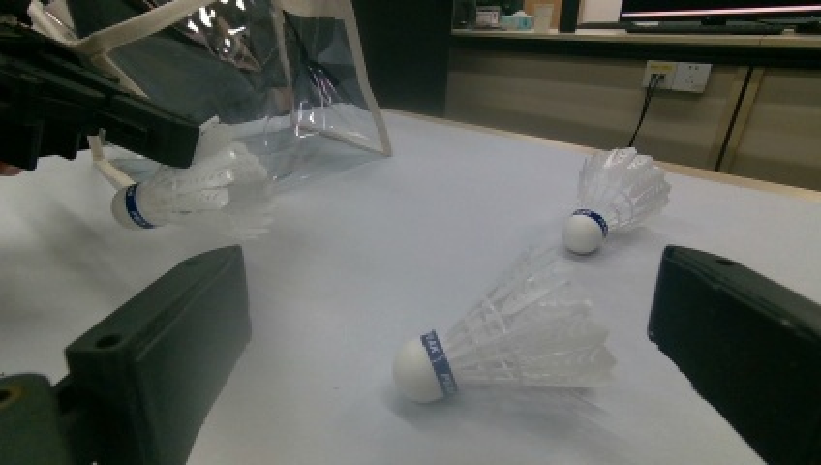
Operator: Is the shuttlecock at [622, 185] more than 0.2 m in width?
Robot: no
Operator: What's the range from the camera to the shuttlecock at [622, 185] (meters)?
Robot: 0.281
